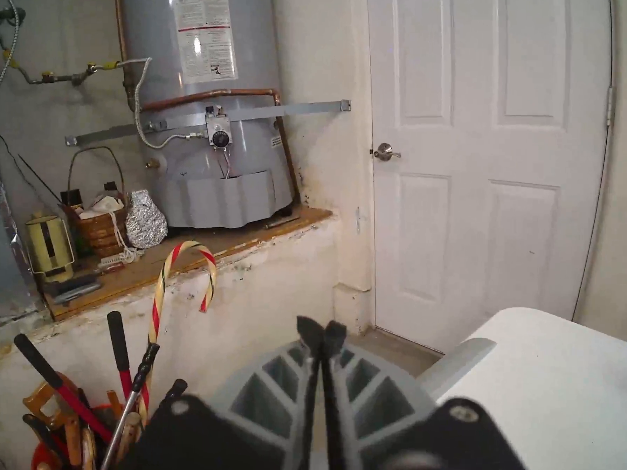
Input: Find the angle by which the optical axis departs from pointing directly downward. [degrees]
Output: 70
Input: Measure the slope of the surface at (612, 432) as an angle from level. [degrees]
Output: 0
